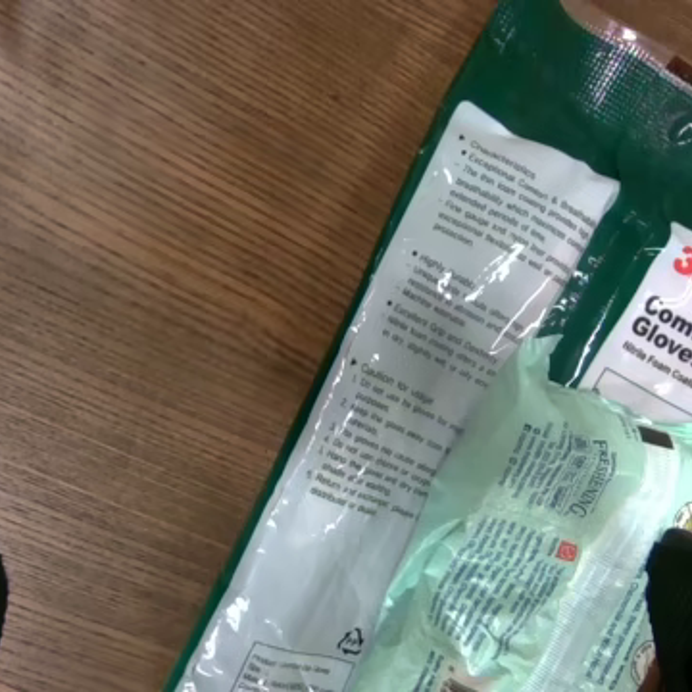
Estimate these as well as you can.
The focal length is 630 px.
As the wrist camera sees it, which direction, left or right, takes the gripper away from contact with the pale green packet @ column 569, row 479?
left
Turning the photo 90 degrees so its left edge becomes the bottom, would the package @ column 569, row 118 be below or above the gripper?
above
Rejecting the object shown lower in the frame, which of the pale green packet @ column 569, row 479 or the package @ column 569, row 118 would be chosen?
the package
